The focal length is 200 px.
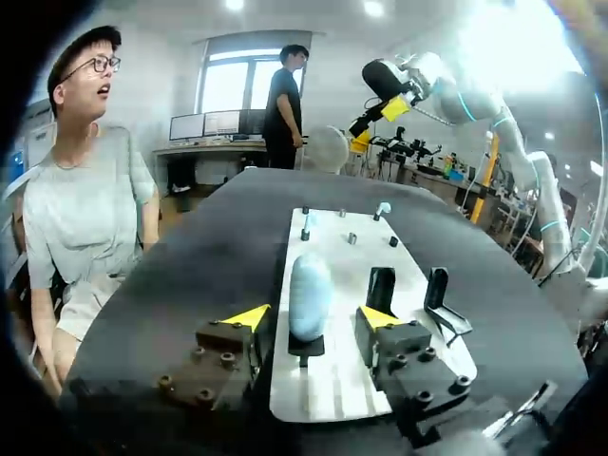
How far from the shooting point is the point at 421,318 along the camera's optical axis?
145 millimetres

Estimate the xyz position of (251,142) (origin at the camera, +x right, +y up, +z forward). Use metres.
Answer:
(-0.658, 0.954, 1.911)

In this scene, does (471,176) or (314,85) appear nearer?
(314,85)

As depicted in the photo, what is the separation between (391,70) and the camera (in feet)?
0.782

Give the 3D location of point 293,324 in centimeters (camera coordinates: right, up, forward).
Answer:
(-1.1, -5.1, 10.2)

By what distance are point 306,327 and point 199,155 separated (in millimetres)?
3012

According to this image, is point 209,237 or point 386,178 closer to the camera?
point 209,237

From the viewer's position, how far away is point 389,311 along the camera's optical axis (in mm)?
138

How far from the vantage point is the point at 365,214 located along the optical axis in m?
0.345

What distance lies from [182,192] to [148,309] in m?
2.091

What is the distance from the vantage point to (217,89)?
2094 millimetres

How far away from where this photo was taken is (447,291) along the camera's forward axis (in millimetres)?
187

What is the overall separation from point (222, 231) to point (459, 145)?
3.437 m

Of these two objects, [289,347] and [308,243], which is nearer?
[289,347]

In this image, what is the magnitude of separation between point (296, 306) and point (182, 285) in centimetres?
13.4

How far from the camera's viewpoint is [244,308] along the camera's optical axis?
0.152 m

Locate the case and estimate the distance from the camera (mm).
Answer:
(311, 290), 98 mm

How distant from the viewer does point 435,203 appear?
527 mm
